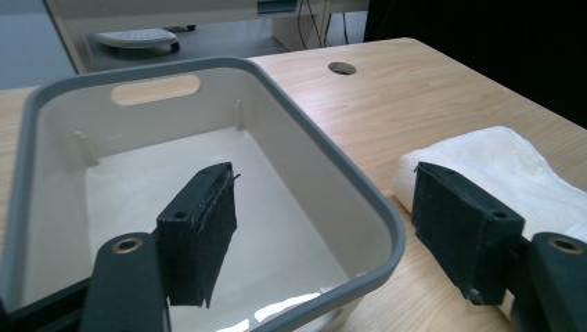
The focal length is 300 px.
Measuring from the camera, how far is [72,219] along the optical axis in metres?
0.228

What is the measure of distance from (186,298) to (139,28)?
1.456 metres

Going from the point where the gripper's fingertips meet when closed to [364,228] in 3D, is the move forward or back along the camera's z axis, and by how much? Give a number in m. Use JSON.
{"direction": "forward", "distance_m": 0.090}

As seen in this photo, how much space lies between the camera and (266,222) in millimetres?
273

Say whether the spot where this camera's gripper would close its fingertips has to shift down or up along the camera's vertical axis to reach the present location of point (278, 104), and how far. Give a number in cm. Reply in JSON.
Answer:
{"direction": "up", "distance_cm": 6.4}

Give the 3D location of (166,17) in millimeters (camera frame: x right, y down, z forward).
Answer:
(-541, -636, 1273)

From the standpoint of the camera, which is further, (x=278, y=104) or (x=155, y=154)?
(x=155, y=154)

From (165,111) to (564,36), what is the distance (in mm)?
1053

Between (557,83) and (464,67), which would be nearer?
(464,67)

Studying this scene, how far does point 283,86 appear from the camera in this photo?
0.457 metres

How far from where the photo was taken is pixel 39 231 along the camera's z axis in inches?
6.75

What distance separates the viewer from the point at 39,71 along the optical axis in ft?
3.714

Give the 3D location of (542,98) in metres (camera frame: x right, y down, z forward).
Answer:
(0.753, -0.205, 0.904)

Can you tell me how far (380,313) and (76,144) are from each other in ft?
0.996

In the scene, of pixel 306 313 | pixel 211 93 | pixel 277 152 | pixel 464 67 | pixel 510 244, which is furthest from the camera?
pixel 464 67

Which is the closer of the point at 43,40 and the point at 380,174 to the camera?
the point at 380,174

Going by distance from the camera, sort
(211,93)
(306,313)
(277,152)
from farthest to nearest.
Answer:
(211,93) > (277,152) > (306,313)

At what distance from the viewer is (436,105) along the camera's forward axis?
0.455 metres

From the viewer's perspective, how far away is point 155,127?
1.056 feet

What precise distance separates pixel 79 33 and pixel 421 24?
1346 mm

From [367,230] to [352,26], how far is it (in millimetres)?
1866

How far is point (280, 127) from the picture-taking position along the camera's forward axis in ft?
0.930

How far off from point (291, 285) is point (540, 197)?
23.0cm

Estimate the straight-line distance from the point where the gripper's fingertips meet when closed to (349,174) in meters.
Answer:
0.100

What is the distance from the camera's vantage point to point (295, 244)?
0.851 feet

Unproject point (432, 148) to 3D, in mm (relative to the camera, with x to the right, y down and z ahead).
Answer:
(131, -17, 282)

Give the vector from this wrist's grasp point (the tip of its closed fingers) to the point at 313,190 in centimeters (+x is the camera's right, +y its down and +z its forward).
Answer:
(0.7, 1.3, 14.3)
